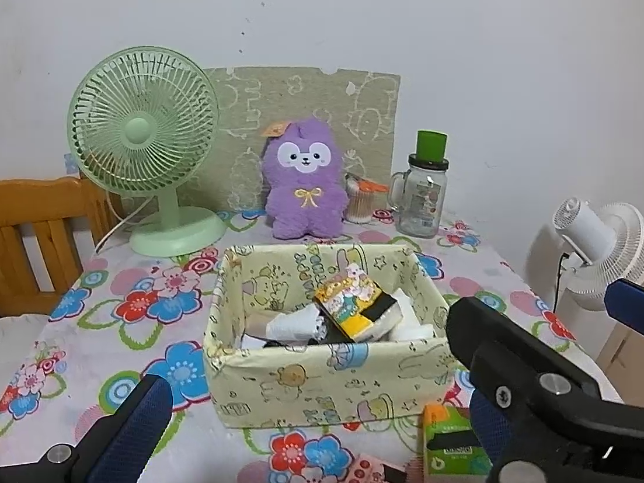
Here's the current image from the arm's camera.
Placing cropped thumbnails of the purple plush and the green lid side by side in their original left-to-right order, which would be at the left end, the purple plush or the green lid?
the purple plush
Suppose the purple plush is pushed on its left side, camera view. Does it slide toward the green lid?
yes
